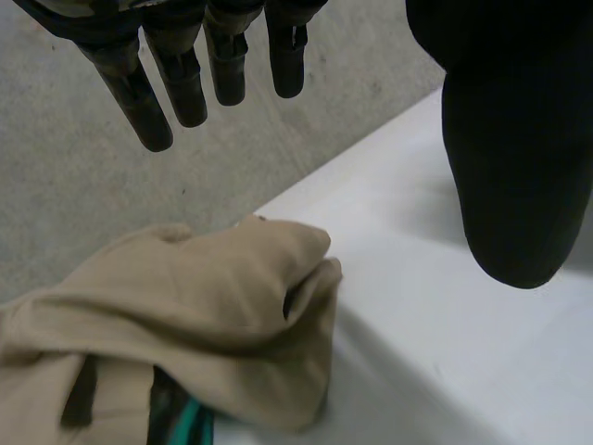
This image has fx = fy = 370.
(1) Who is nearer to the camera, the point at (372, 82) or the point at (201, 44)?
A. the point at (372, 82) B. the point at (201, 44)
Solution: B
(2) Could you estimate how far the point at (422, 311) is from the camera?
A. 41.8 cm B. 125.6 cm C. 72.5 cm D. 24.1 cm
Solution: D
(3) Tell me how far into the scene the point at (346, 67) sits, measured from the camera.
A. 19.1 cm B. 36.4 cm C. 131.7 cm D. 69.2 cm
Solution: D
(4) how far is the point at (422, 311) from the point at (439, 269) in real life
A. 8.0 cm B. 4.2 cm C. 15.3 cm
Solution: B
